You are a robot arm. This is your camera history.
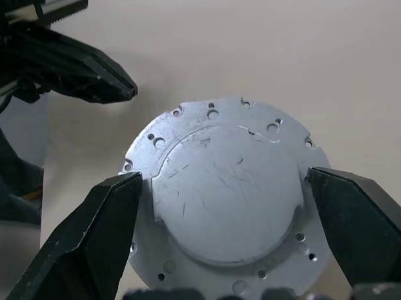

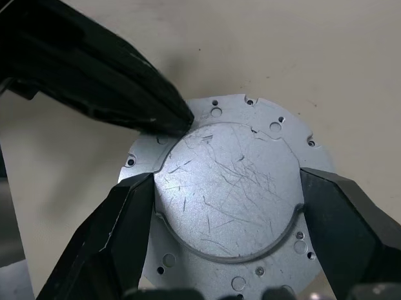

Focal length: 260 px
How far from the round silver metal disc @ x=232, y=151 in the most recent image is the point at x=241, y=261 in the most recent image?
Close to 4.1 cm.

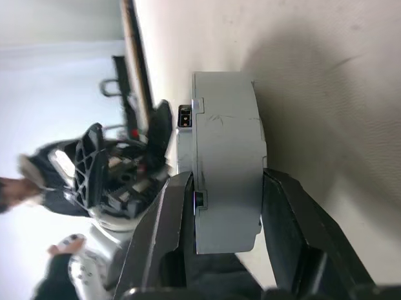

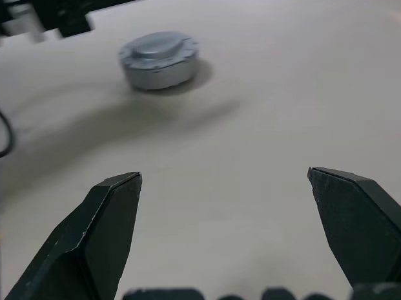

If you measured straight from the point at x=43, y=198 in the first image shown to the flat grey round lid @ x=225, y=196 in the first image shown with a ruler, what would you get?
Roughly 15.6 cm.

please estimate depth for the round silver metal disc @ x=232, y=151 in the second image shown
Depth: 10.1 cm.

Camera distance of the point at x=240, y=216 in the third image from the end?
9.3 cm.

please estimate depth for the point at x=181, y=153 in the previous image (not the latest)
Roughly 9.9 cm.

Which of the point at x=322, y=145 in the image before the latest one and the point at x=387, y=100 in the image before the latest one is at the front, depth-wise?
The point at x=387, y=100 in the image before the latest one, by the look of it.

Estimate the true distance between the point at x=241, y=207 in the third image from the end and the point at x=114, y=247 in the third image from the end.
It's about 4.9 cm.

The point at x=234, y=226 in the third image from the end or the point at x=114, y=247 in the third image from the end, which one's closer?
The closer one is the point at x=114, y=247 in the third image from the end.

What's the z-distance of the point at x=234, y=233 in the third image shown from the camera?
Estimated at 10.0 cm.

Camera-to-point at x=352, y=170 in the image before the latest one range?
9.0 cm, roughly.

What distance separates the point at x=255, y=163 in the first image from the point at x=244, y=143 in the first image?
roughly 0.8 cm

